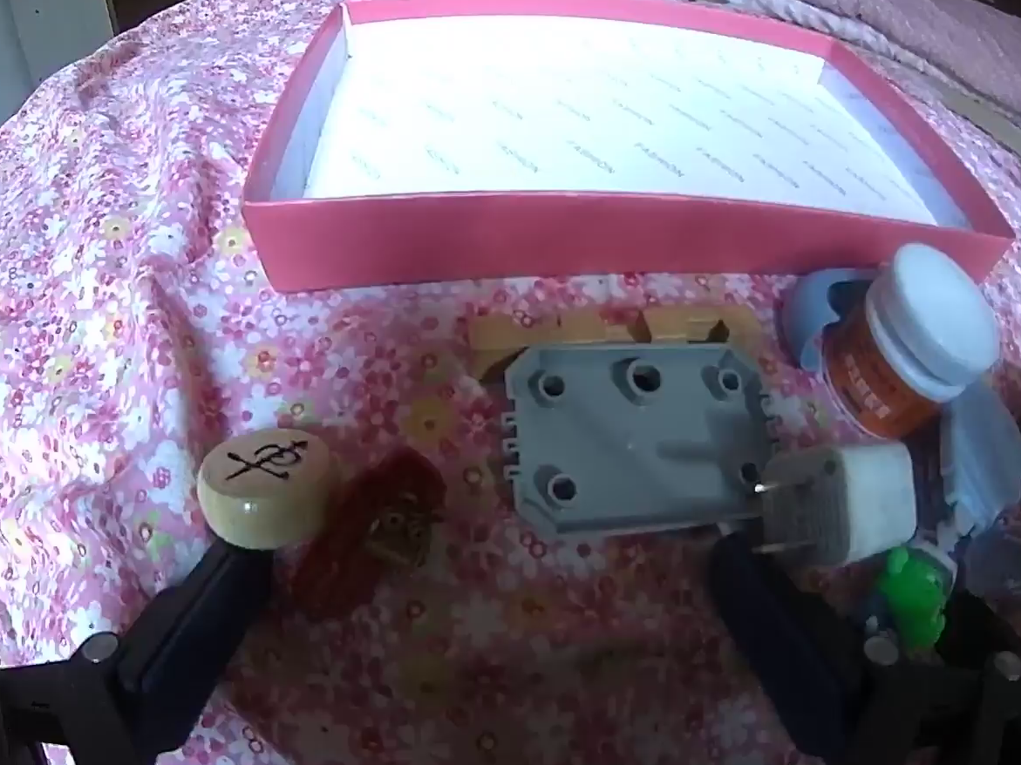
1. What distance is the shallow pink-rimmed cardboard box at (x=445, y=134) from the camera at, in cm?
Maybe 18.3 cm.
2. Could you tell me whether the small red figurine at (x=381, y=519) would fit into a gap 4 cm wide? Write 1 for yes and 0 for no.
1
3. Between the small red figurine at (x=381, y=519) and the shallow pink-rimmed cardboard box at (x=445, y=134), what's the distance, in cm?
It's about 14.4 cm.
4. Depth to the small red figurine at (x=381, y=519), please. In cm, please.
Looks like 10.2 cm.
